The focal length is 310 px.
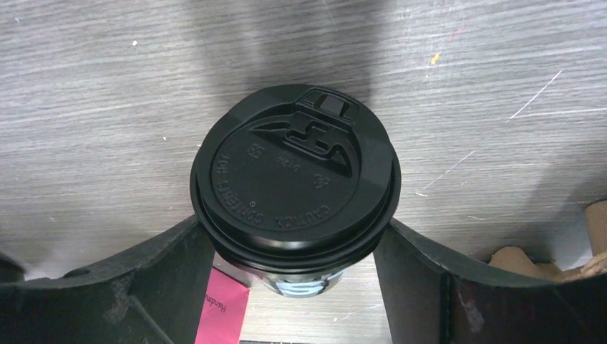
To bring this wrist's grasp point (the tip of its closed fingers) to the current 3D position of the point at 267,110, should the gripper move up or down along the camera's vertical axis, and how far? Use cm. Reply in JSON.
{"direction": "up", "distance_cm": 4.7}

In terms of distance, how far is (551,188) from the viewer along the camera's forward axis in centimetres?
18.9

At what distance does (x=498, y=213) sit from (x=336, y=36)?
0.165 m

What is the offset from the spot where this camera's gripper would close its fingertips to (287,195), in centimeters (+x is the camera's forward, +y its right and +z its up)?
(-3.7, -0.1, 1.1)

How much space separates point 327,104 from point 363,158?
0.033m

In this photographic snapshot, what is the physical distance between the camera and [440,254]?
3.48 inches

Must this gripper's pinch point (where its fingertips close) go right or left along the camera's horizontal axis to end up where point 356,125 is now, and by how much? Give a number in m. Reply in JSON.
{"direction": "right", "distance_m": 0.027}

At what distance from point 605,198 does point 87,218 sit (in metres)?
0.377

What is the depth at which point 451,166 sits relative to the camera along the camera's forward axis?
7.21 inches

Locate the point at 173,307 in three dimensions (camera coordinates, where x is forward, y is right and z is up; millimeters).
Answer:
(95, -39, -40)

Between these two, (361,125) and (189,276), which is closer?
(189,276)

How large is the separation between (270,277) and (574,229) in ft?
0.747

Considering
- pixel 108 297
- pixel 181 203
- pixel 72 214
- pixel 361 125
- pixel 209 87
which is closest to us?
pixel 108 297

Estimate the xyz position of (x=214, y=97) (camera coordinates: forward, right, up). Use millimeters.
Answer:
(163, -45, 41)

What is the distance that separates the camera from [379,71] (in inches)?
5.71

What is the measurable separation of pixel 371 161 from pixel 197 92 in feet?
0.324

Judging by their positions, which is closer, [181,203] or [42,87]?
[42,87]

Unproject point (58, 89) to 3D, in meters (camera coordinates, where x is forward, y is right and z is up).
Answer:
(0.168, -0.132, 0.047)

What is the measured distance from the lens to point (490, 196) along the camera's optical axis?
198mm

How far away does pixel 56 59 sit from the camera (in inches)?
6.08

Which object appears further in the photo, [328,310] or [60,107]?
[328,310]

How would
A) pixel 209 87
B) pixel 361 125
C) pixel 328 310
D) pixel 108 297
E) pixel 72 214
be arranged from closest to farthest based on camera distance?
pixel 108 297, pixel 361 125, pixel 209 87, pixel 72 214, pixel 328 310

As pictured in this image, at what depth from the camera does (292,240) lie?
102 millimetres

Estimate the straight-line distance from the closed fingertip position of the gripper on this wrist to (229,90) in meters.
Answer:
0.071

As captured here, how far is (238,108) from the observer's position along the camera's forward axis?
0.141 meters

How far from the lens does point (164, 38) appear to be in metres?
0.142

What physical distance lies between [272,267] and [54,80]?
157 millimetres
